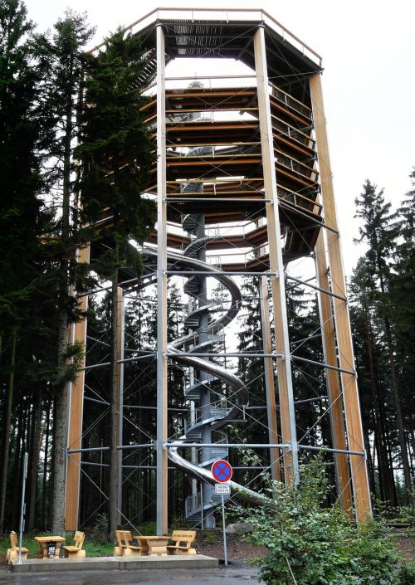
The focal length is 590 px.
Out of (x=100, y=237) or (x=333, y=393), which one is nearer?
(x=100, y=237)

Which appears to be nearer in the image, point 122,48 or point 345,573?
point 345,573

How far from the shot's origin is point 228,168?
22.4 metres

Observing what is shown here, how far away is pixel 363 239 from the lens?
2958cm

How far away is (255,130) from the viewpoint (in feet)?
71.4

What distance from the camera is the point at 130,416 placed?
3438cm

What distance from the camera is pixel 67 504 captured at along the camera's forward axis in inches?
795

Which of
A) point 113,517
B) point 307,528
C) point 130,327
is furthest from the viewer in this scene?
point 130,327

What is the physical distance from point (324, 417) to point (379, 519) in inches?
1049

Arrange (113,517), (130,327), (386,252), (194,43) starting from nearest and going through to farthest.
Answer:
(113,517) < (194,43) < (386,252) < (130,327)

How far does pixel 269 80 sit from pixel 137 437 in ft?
69.8

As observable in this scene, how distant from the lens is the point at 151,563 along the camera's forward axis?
10.7 m

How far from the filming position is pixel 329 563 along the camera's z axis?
18.9 feet

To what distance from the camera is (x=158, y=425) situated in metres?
17.4

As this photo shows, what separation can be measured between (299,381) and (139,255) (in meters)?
19.3

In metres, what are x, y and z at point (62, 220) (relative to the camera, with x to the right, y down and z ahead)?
(-3.77, -1.88, 15.36)

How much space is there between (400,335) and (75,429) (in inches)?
538

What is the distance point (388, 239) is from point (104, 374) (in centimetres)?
1551

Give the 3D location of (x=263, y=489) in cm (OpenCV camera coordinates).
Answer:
(64, 225, 675)

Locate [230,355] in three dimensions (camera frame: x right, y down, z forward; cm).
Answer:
(69, 190, 1777)

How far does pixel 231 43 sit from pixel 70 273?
1237 cm

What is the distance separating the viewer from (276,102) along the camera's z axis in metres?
22.4

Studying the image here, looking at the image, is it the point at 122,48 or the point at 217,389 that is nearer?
the point at 122,48
